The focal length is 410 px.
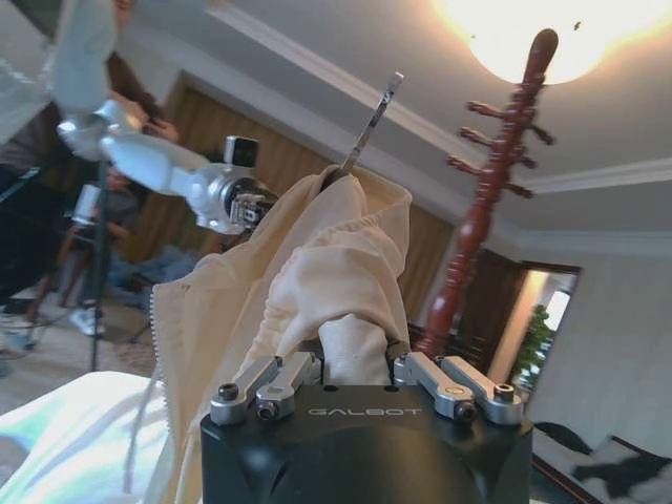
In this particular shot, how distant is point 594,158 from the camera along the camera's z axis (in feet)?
10.796

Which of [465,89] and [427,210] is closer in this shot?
[465,89]

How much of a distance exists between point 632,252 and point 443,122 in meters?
2.316

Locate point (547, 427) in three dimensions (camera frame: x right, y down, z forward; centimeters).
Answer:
(204.7, 164.1, 386.3)

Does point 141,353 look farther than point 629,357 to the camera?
No

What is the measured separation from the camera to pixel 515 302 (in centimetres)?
533.7

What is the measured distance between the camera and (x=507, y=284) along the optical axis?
529.7 cm

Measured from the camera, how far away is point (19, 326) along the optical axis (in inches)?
86.80

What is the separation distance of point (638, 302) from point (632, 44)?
262.9cm

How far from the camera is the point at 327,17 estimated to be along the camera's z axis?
9.827 ft

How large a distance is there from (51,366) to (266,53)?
3.015m

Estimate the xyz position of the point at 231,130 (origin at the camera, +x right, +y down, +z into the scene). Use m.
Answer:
(-1.188, -1.478, 4.869)

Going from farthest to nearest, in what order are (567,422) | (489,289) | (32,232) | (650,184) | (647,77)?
(489,289) → (567,422) → (650,184) → (647,77) → (32,232)

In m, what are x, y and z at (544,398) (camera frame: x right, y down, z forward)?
(2.253, 1.521, 4.318)

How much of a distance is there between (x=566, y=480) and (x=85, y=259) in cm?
370.1

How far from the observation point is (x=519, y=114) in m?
1.084

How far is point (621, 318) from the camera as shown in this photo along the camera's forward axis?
389.5cm

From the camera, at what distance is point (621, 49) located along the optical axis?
2170mm

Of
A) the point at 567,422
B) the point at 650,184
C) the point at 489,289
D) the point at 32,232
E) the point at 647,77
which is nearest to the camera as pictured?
the point at 32,232

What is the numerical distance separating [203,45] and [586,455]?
5247 mm

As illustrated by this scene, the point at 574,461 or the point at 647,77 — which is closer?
the point at 647,77

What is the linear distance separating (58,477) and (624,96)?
316.5cm

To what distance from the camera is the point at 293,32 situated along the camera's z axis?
3399 mm
